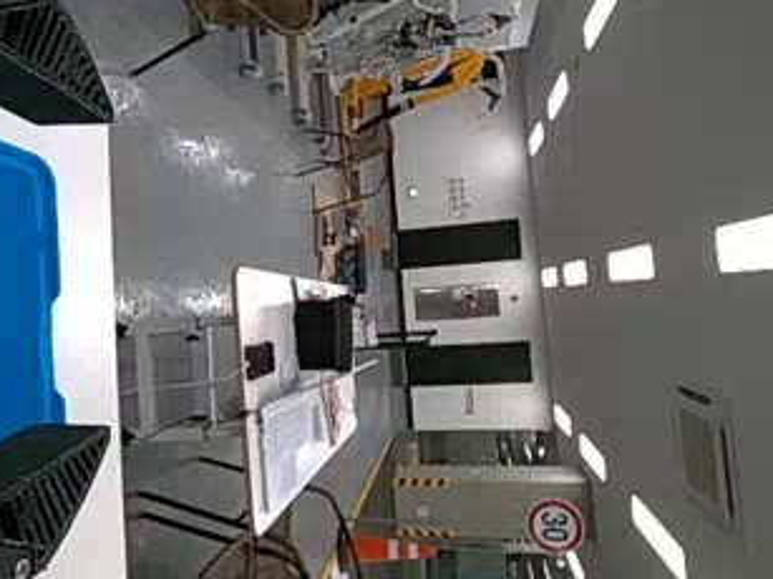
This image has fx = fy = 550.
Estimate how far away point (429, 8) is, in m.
3.859
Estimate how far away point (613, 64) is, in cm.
458.0
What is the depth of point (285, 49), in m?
3.994
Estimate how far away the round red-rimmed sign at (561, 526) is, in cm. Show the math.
True span ≈ 45.7 cm
Endpoints: (527, 526), (585, 526)
Apparent span = 585 - 527 = 58 px
Depth = focal length × true span / apparent span = 550 × 45.7 / 58 = 433.4 cm
